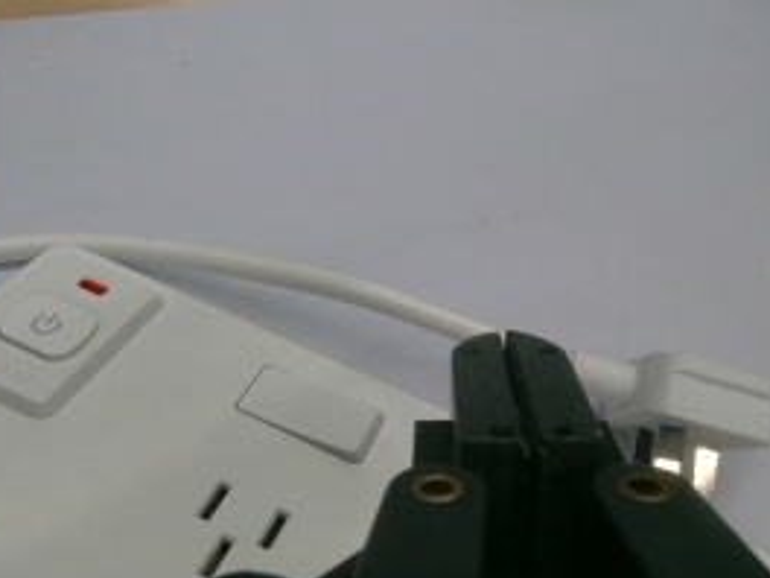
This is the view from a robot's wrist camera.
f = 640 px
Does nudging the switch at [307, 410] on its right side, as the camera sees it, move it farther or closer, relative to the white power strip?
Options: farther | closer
closer
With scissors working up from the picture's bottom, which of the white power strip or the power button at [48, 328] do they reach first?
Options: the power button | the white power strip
the white power strip
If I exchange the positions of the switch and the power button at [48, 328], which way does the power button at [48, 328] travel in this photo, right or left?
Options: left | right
right
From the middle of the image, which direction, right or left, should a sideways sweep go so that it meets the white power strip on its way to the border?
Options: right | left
left
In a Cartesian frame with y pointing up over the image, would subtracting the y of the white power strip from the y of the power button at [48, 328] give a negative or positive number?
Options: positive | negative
positive
